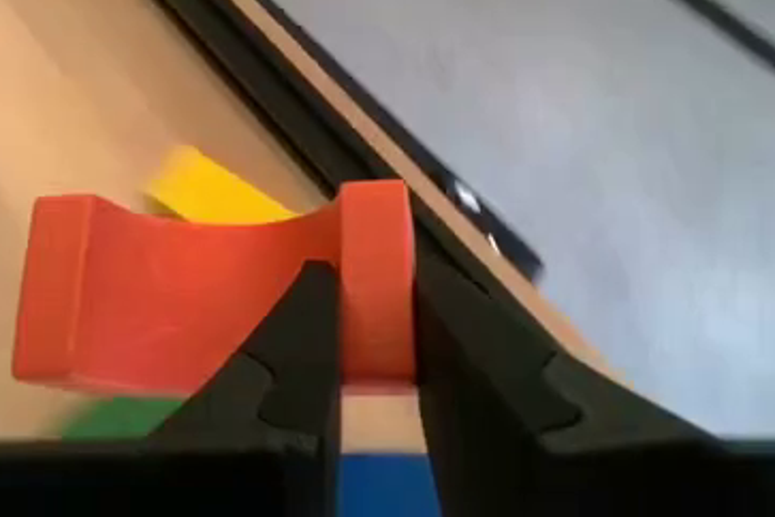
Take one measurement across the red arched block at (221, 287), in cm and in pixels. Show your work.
Actual span: about 5.9 cm
Endpoints: (22, 294), (410, 282)
Span in pixels = sqrt((410 - 22)^2 + (294 - 282)^2) = 388 px
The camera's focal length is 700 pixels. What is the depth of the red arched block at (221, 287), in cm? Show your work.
Distance from the camera = focal length * actual span / span in pixels = 700 * 5.9 / 388 = 10.6 cm
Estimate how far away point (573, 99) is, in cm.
136.4
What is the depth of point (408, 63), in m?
1.39
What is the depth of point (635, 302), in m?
1.17
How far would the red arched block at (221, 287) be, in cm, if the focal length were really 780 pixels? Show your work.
Distance from the camera = focal length * actual span / span in pixels = 780 * 5.9 / 388 = 11.9 cm
